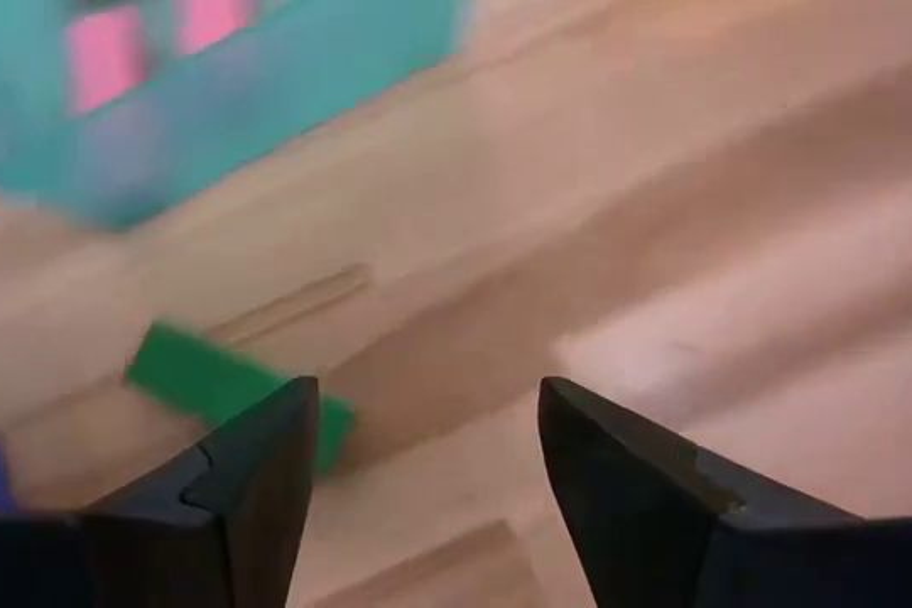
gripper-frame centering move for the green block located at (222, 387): Left 2.7 in, down 1.5 in.
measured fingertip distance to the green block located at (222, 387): 4.4 in.
